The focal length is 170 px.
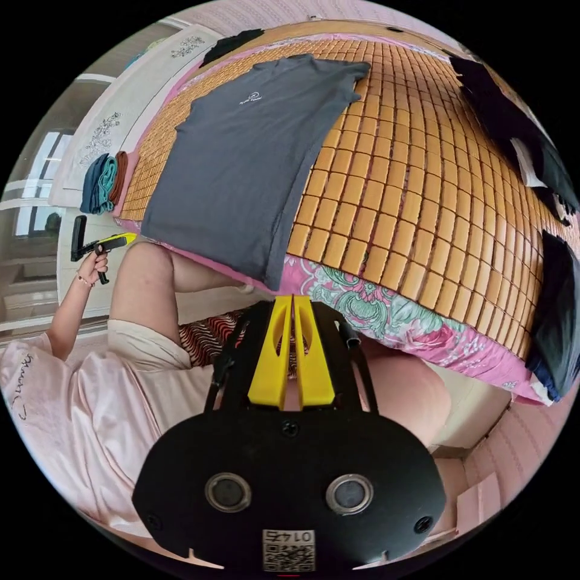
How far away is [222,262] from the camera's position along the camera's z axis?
265 millimetres

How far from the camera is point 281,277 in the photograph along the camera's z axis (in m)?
0.235

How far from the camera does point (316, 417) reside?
47mm

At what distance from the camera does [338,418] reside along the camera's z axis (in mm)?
46

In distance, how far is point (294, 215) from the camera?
0.217m

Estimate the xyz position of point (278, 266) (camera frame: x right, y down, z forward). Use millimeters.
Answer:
(-16, -41, 232)

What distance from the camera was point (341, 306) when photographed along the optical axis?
21.3 centimetres

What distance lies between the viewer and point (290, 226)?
8.75 inches

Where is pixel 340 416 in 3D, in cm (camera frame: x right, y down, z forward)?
(1.7, 4.0, 4.7)

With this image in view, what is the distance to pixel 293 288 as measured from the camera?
9.15 inches

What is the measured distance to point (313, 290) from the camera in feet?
0.730
